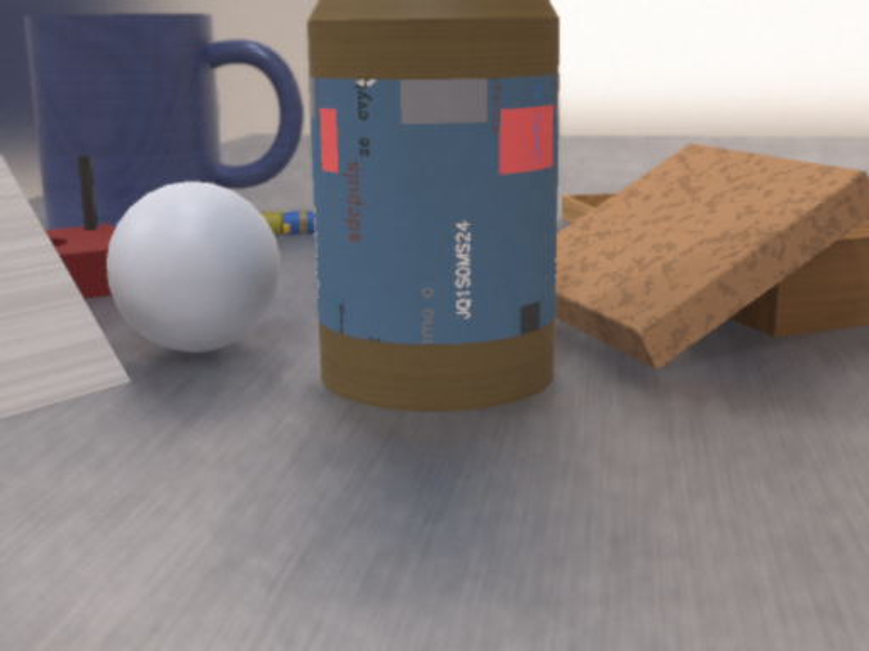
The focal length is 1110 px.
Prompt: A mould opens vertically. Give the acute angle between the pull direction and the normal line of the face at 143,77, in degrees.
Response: 90°

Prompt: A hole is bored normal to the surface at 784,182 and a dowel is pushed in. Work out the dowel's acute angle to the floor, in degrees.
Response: 61°

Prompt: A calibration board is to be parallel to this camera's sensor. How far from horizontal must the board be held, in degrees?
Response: 75°

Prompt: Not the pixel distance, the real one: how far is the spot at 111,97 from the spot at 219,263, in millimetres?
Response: 190 mm

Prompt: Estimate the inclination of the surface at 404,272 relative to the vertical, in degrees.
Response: 0°

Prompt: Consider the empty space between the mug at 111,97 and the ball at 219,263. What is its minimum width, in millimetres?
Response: 145 mm

